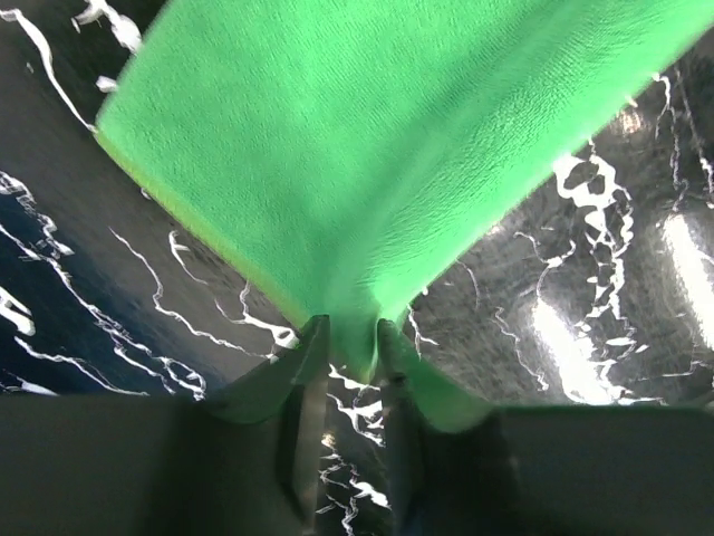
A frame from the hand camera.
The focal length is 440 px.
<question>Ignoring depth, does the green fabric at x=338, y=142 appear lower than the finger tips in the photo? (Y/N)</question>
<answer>N</answer>
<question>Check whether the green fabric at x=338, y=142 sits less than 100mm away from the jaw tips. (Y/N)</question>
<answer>Y</answer>
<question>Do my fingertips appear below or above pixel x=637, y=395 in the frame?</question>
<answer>above</answer>
